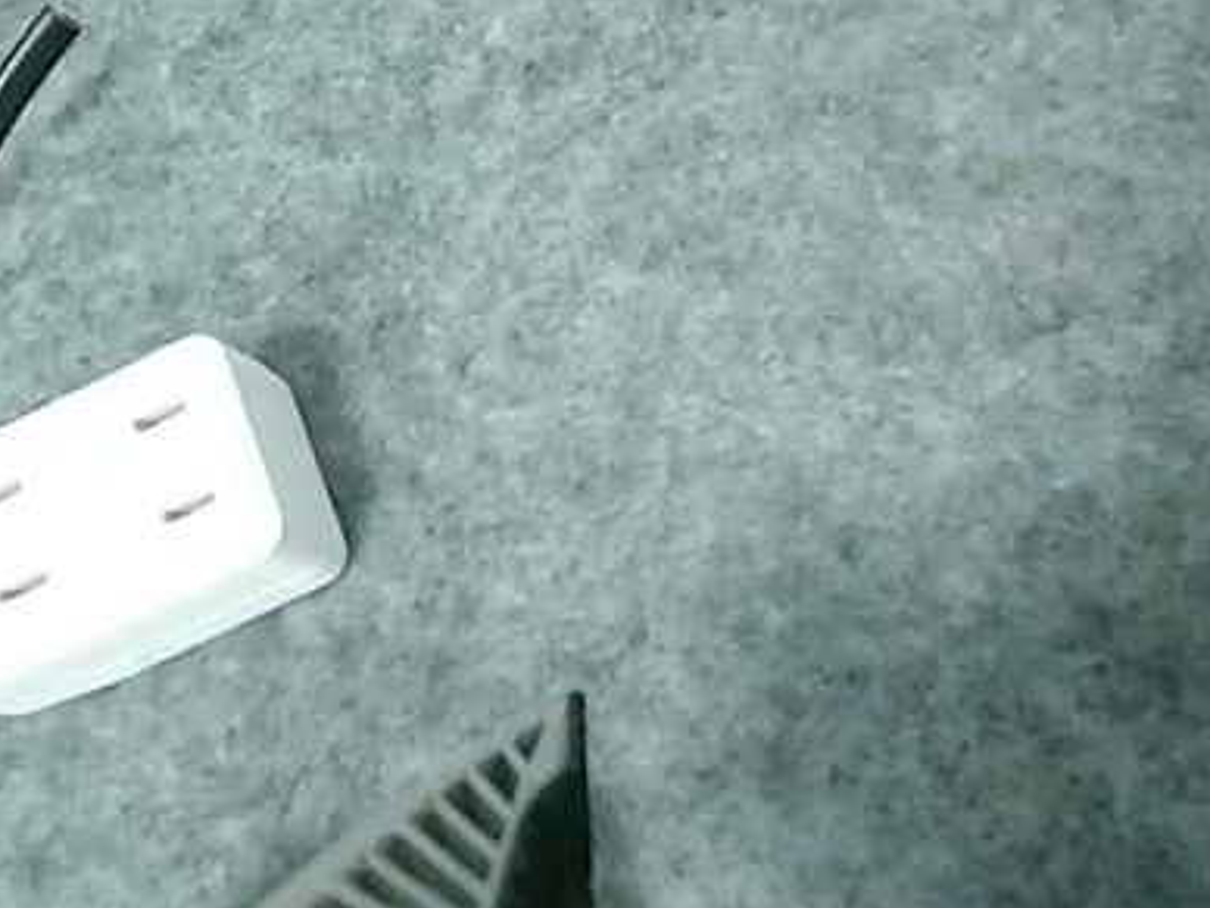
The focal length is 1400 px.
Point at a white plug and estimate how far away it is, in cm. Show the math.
Location: (148, 513)
Edge pixels: (28, 412), (148, 665)
Size in the image = √((148 − 28)² + (665 − 412)²) = 280 px
Physical size ≈ 3.3 cm
Distance = focal length × physical size / size in the image = 1400 × 3.3 / 280 = 16.5 cm
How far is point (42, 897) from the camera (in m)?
0.174
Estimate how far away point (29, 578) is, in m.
0.162
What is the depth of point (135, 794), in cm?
17.4
